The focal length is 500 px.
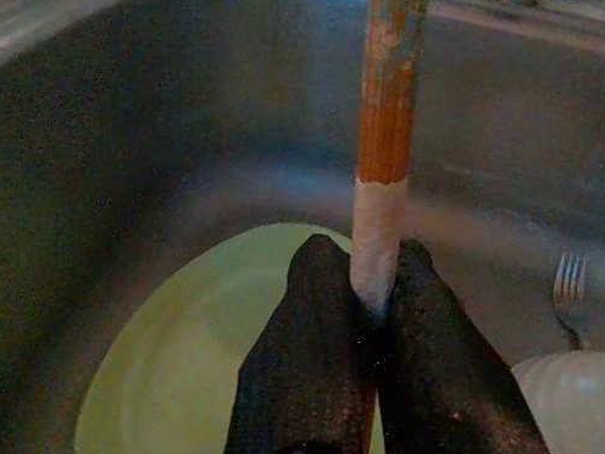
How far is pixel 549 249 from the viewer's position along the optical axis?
397 mm

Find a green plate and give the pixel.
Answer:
(182, 424)

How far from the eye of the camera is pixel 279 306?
0.246 feet

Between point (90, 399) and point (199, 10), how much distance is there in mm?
238

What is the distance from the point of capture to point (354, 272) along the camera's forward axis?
0.256 ft

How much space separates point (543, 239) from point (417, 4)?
1.263 ft

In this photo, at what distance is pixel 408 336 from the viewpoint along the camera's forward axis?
7.0cm

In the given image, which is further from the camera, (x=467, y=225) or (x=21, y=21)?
(x=467, y=225)

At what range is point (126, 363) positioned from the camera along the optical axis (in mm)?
282

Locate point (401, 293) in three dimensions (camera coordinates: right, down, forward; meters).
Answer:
(0.016, 0.011, 0.077)

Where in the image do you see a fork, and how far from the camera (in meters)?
(569, 289), 0.383 meters

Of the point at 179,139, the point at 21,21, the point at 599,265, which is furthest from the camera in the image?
the point at 599,265

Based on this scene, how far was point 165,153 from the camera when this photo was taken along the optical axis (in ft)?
1.09

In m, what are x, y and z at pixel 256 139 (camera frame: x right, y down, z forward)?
(-0.035, -0.068, 0.378)

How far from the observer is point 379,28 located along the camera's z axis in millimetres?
67

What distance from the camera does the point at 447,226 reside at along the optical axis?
0.40 metres

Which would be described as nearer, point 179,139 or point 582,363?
point 582,363

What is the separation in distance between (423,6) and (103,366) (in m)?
0.27

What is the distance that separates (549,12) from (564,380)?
254 mm

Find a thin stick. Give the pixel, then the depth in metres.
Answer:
(392, 92), 0.069 metres
